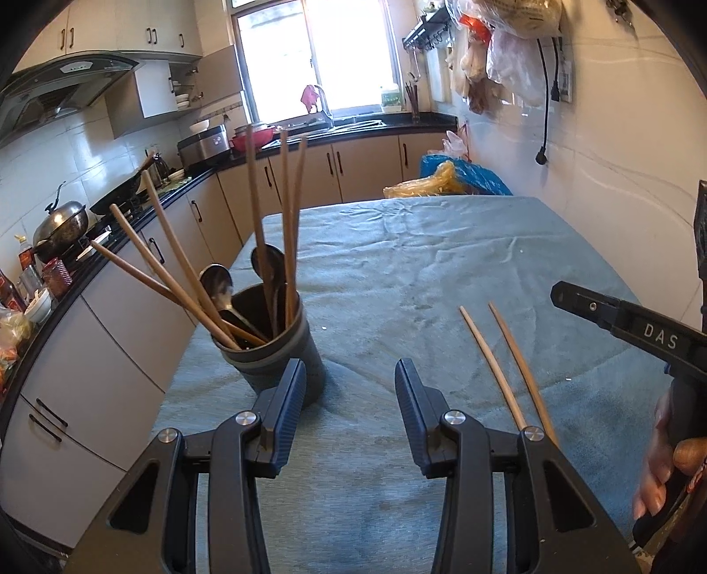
Query: At which pixel can you see a dark cylindrical holder, and how far away, in millimeters?
Result: (274, 349), 186 millimeters
Query: Depth estimate for the spot at pixel (477, 309), please. A rough figure will do.
Result: 310 millimeters
Query: Report the depth value at the spot at pixel (375, 386). A rough figure will do.
Result: 255 millimeters
